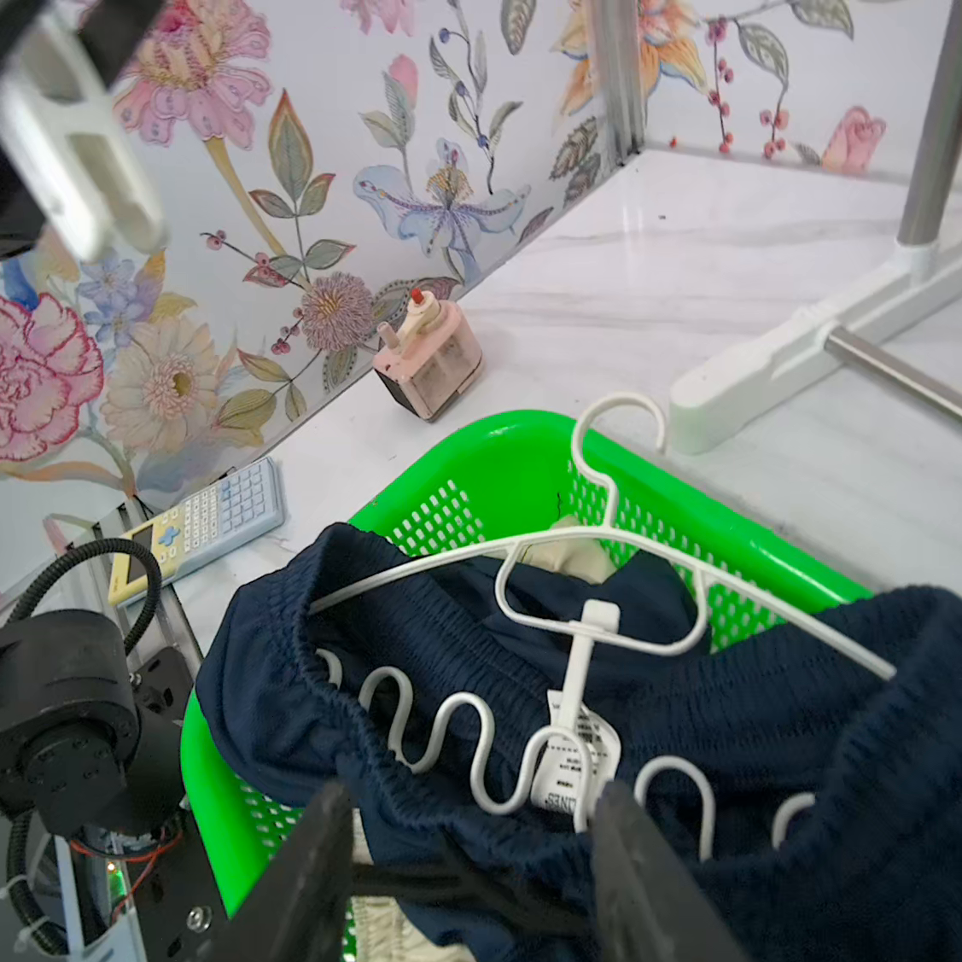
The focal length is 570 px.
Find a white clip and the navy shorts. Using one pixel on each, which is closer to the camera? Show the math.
White clip: pixel (83, 178), depth ≈ 11.9 cm
Navy shorts: pixel (909, 779), depth ≈ 15.1 cm
Compare the depths: 11.9 < 15.1
Closer: white clip
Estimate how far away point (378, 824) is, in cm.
20.0
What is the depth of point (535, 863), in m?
0.17
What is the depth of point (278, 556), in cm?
48.1
